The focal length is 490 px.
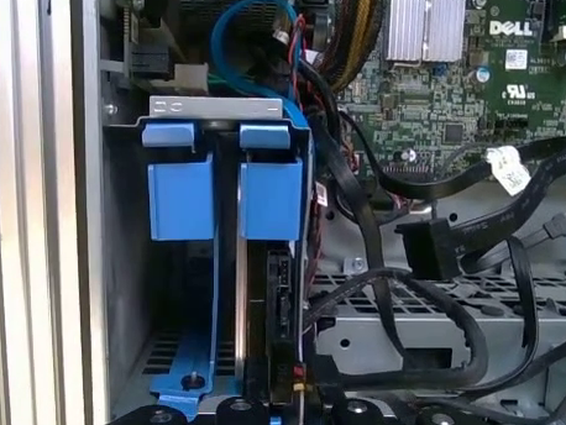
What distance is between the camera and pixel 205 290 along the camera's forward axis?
30.3 centimetres

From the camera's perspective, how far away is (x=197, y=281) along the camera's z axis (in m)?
0.30

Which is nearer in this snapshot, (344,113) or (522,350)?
(522,350)

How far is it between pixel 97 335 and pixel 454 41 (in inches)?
9.97

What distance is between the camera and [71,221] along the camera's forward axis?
0.32 meters

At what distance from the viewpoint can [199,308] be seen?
0.29 metres

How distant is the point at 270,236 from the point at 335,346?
9.2cm

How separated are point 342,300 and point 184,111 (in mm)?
134

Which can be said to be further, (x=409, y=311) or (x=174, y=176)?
(x=409, y=311)

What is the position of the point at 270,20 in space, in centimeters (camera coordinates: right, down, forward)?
(-0.6, -9.1, 23.2)

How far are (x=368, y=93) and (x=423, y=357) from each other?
15.5cm

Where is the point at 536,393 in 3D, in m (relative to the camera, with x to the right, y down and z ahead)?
(0.124, 0.089, 0.244)

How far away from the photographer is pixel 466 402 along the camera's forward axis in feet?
0.74

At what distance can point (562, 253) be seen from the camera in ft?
1.09

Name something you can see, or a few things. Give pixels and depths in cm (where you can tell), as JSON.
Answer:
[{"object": "black wire plug", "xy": [428, 246]}, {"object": "disk", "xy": [279, 294], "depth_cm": 17.6}]

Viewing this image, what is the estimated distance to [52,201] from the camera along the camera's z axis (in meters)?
0.31

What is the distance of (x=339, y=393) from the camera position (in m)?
0.13

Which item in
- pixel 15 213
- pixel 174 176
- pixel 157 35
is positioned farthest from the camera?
pixel 15 213
